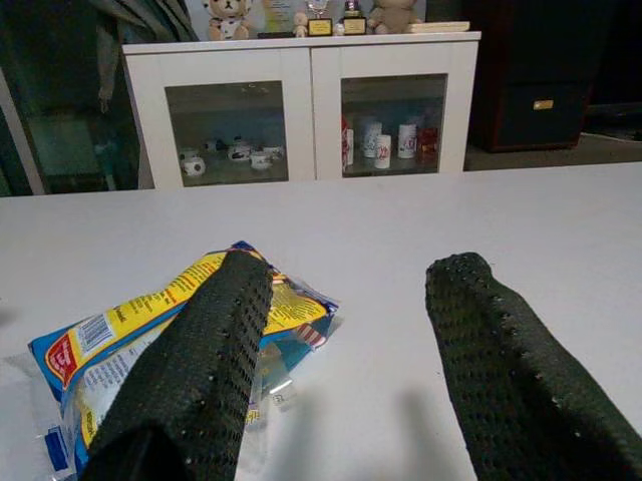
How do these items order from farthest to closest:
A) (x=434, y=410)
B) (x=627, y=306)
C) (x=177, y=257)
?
1. (x=177, y=257)
2. (x=627, y=306)
3. (x=434, y=410)

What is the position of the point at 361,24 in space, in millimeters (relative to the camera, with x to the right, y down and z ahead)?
(102, -554, 1056)

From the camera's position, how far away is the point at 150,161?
877mm

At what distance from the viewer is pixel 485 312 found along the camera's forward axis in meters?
0.074

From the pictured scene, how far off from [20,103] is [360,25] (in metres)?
0.987

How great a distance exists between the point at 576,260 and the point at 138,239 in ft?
1.272

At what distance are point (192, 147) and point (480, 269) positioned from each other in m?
0.911

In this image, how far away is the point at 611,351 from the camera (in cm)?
23.0

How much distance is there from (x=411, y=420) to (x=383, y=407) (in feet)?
0.048

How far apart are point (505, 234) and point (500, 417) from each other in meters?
0.336

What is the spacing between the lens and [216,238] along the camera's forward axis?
38.5 cm

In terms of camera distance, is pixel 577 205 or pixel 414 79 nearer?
pixel 577 205

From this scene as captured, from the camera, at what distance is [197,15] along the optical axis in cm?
105.4

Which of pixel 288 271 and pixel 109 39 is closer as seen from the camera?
pixel 288 271

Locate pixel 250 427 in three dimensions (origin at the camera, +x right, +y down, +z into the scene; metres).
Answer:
(-0.034, 0.091, 0.192)

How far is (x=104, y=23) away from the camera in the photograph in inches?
41.59

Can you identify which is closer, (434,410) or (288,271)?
(434,410)

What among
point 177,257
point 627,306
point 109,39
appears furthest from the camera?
point 109,39

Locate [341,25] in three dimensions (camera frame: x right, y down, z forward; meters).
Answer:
(0.049, -0.547, 1.048)

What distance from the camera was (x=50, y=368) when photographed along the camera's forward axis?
187mm

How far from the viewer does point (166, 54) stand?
2.669 ft

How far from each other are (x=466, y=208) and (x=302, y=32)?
80.5cm

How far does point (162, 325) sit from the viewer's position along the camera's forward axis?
0.193 m
